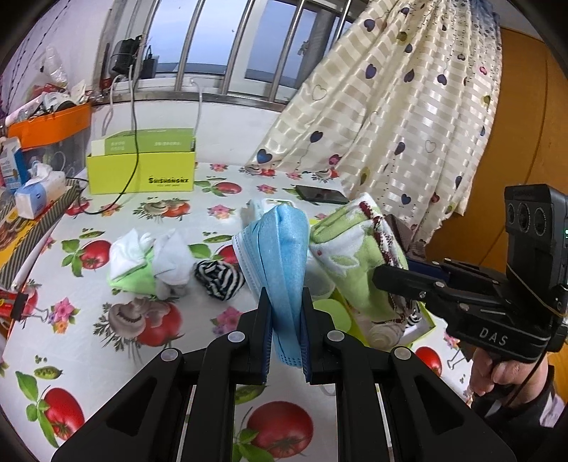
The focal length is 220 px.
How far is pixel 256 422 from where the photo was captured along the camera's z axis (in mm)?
159

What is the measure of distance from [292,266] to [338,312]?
0.516ft

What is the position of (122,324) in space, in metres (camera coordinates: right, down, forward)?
(-0.192, 0.103, 0.195)

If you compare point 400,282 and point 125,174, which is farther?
point 125,174

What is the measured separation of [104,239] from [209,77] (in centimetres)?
60.2

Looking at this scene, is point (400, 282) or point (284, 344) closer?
point (284, 344)

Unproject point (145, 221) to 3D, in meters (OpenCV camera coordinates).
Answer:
(-0.254, -0.031, 0.347)

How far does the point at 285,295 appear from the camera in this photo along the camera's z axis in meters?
0.10

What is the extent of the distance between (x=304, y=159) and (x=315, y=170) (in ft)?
0.21

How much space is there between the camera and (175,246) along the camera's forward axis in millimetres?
257

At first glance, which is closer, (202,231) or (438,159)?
(202,231)

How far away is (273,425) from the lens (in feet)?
0.52

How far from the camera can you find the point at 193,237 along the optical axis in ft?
1.15

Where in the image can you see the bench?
[107,355]

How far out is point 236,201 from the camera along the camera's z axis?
1.578 ft

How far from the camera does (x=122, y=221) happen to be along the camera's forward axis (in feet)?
1.08

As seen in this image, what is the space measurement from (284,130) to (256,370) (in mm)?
642

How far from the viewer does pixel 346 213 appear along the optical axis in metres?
0.14
